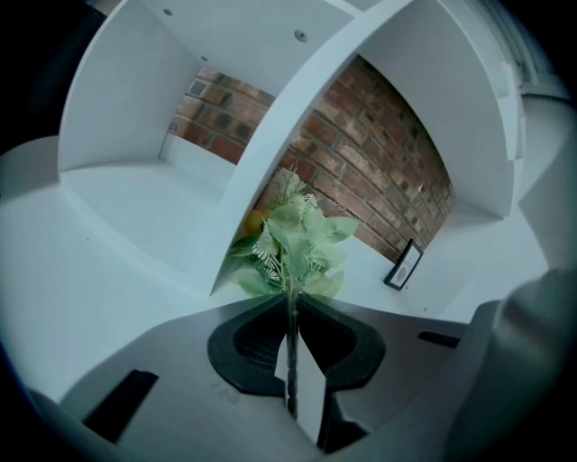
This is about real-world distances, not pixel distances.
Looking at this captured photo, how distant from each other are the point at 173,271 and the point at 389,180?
0.537 metres

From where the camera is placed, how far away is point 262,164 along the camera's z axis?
0.063 m

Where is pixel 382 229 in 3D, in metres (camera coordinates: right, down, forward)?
(0.338, 0.001, 0.448)

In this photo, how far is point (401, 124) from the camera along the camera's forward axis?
0.293m

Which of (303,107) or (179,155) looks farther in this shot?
(179,155)

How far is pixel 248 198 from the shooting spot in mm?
70

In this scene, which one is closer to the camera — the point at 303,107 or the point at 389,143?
the point at 303,107

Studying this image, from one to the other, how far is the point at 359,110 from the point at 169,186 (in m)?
0.468

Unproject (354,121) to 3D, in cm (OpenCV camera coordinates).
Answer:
(17.2, -29.3, 29.2)

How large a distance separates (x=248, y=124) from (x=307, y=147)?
16.0 cm

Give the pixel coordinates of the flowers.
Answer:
(293,240)

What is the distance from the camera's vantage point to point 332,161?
337mm

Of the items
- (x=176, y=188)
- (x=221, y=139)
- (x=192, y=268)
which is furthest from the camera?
(x=221, y=139)

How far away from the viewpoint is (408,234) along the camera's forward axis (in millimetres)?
476

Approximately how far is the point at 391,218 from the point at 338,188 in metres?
0.255

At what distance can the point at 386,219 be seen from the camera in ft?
1.420

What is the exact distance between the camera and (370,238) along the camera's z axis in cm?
45.8

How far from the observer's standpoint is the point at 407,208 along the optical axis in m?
0.423
